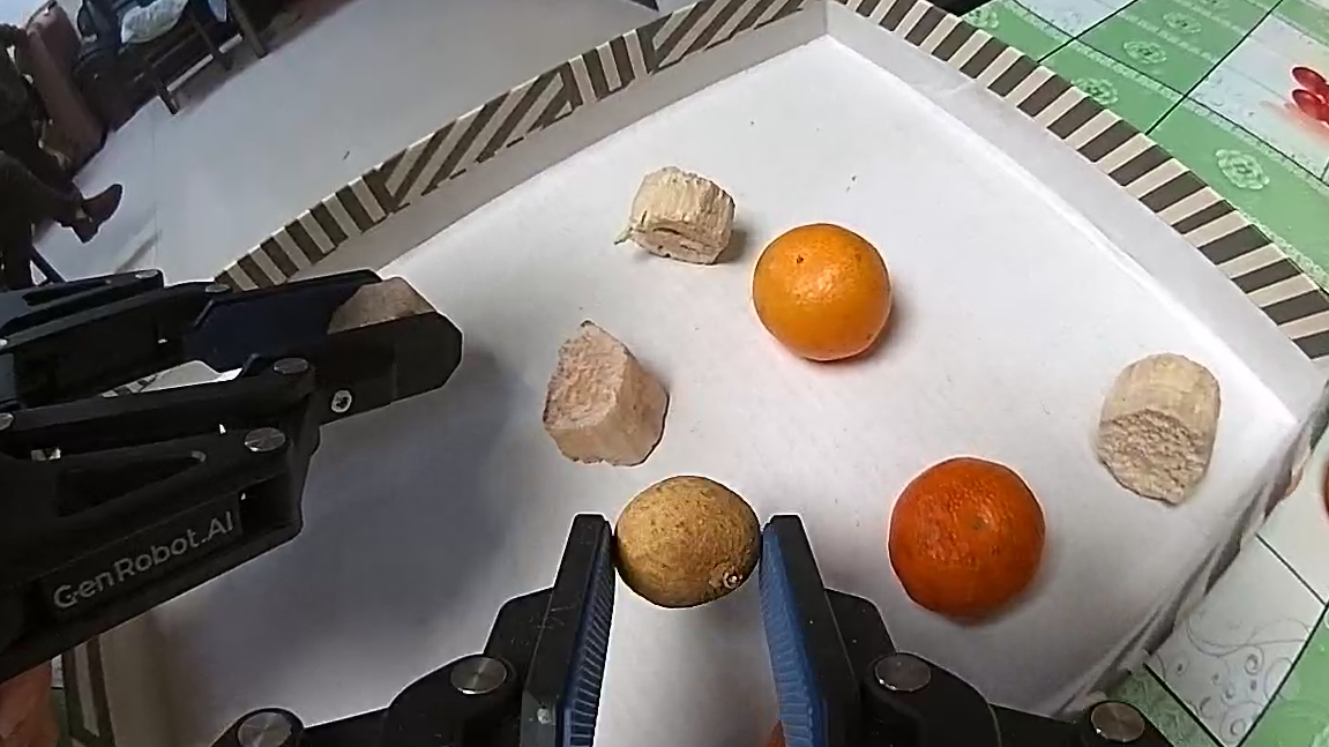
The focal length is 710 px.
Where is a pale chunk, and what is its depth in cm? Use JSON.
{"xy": [606, 405], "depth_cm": 16.3}
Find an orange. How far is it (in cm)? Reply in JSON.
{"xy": [818, 285], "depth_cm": 16.2}
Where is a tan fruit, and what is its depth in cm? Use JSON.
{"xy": [689, 530], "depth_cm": 11.4}
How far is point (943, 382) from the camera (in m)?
0.170
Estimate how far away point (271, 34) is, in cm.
299.6
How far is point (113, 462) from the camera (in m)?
0.083
